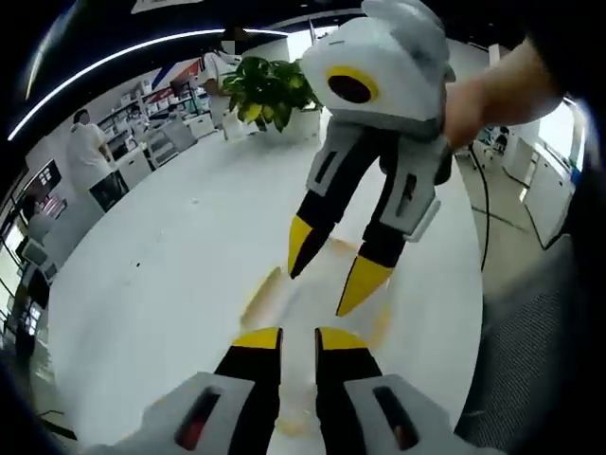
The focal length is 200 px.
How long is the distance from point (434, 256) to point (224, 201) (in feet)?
1.395

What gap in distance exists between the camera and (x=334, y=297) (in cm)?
23.8

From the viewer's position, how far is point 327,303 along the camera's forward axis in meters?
0.234

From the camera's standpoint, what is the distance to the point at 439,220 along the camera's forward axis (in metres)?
0.301

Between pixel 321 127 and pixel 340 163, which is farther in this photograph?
pixel 321 127

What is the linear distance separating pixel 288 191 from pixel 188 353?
346 millimetres

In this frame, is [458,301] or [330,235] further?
[330,235]

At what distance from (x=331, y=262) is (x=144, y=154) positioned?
2.937 m

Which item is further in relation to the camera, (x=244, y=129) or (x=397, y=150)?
(x=244, y=129)

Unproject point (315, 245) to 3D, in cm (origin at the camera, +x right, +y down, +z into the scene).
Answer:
(1.3, 0.9, 15.7)

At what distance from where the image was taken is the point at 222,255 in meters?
0.313

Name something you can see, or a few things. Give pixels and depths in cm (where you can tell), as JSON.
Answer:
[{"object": "potted plant", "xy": [265, 90], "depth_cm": 45.9}, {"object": "clear plastic food container", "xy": [312, 303]}, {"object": "person", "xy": [87, 153]}, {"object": "white table", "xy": [179, 256], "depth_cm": 32.5}]

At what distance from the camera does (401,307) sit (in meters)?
0.212

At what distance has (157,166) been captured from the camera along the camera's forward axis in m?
2.208

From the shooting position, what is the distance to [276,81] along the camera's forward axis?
438 mm

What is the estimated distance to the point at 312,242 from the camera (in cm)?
15.3

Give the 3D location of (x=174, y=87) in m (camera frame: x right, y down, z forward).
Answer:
(-2.365, -2.782, 2.466)

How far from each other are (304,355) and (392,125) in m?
0.225
